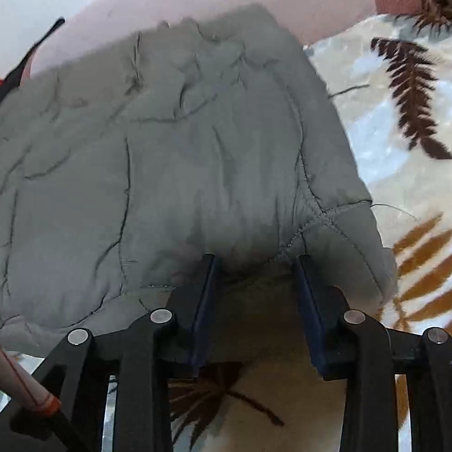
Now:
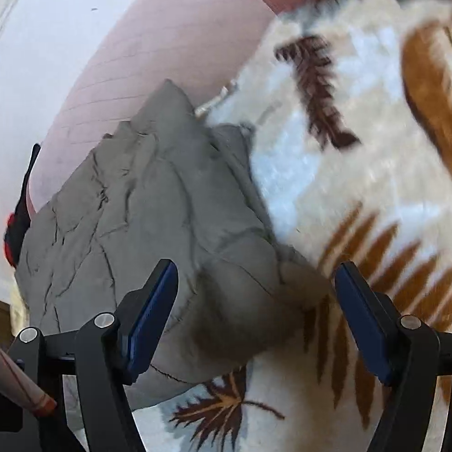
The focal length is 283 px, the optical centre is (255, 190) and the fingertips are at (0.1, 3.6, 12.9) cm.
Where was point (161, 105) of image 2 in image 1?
[250, 22]
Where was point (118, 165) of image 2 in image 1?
[169, 58]
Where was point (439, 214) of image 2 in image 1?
out of view
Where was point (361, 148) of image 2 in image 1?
[451, 165]
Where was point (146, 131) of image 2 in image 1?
[219, 38]
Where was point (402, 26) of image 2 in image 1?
out of view
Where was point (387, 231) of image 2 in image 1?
out of view
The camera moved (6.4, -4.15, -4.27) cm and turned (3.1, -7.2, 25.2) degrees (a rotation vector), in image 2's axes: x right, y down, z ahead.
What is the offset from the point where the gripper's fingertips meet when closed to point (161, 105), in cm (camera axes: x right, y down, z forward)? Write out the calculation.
In image 1: (250, 22)
Lens distortion: significant, but it mostly cancels in the depth
With the camera's turn undone = (250, 22) rotated by (-3.1, 7.2, -25.2) degrees = (219, 53)
Shift in x = 219 - 161 = 58 px
Pixels from centre = 219 - 255 = -36 px
Depth = (focal length * move right - pixels from centre * move ahead) / shift = (283 * 6.4 - (-36) * (-4.27)) / 58 = (1811.2 - 153.72) / 58 = 1657.48 / 58 = 28.6 cm
Right of the camera: about -10.2 cm
Down from the camera: about -9.2 cm
Offset = (right, down, depth) - fingertips = (-10.2, -9.2, 28.6) - (0.1, 3.6, 12.9) = (-10.3, -12.8, 15.7) cm
Would closing now pinch that exact spot? no
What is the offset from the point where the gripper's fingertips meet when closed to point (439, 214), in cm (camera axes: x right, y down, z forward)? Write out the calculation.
In image 1: out of view, so can't triangulate
Estimated depth: about 14.0 cm
Right of the camera: about 10.8 cm
Down from the camera: about 1.4 cm
Offset = (right, down, depth) - fingertips = (10.8, 1.4, 14.0) - (0.1, 3.6, 12.9) = (10.7, -2.2, 1.1) cm
Would closing now pinch that exact spot? no
